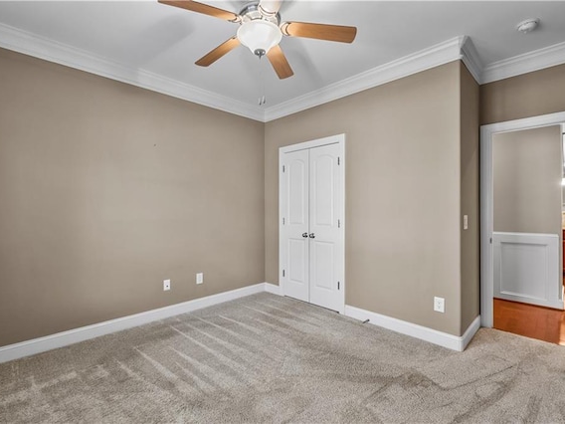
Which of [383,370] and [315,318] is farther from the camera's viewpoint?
[315,318]

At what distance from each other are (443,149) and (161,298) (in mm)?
3249

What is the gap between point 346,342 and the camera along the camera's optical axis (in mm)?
2805

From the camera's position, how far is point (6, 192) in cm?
236

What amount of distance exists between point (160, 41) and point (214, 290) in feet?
9.17

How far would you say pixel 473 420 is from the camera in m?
1.81

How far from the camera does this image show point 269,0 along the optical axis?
170 centimetres

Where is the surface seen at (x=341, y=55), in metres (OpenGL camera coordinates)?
(0.56, 1.49, -2.87)

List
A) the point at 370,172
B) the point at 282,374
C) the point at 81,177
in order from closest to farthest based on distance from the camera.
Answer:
1. the point at 282,374
2. the point at 81,177
3. the point at 370,172

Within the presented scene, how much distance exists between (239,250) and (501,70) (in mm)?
3541

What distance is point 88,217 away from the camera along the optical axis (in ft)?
9.11

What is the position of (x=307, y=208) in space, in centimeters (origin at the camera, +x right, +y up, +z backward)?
(33, 5, -396)

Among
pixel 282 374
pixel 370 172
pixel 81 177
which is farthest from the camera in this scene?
pixel 370 172

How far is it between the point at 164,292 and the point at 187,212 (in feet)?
3.09

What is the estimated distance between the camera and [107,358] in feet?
7.99

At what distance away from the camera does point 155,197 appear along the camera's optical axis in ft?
10.7

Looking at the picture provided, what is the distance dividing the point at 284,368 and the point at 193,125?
2828 millimetres

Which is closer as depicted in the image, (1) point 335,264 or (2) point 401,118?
(2) point 401,118

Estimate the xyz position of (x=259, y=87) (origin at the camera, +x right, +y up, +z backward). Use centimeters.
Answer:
(-28, 149, -358)

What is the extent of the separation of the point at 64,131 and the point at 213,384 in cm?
250

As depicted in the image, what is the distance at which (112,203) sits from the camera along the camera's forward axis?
2.95 metres

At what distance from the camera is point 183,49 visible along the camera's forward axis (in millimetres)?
2724

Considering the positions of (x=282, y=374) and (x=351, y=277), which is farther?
(x=351, y=277)
